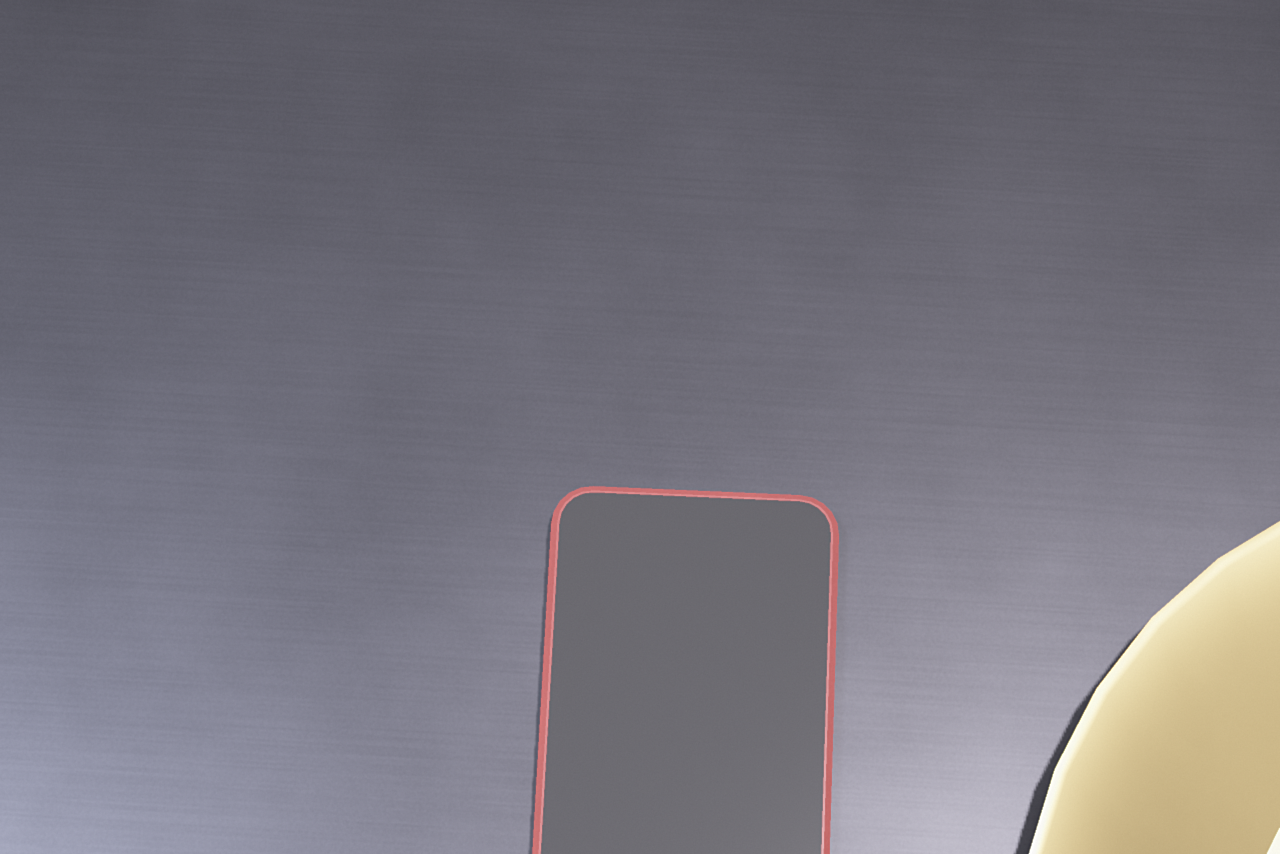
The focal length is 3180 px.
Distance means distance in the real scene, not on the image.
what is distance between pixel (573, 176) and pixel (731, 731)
5.8 inches
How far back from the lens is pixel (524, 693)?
29.8 inches
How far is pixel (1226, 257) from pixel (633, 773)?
7.8 inches
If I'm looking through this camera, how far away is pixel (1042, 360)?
30.7 inches
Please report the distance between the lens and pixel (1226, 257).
31.0 inches
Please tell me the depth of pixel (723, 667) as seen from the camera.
29.5 inches
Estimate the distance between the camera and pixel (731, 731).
29.3 inches
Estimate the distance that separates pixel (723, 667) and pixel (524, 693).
1.9 inches
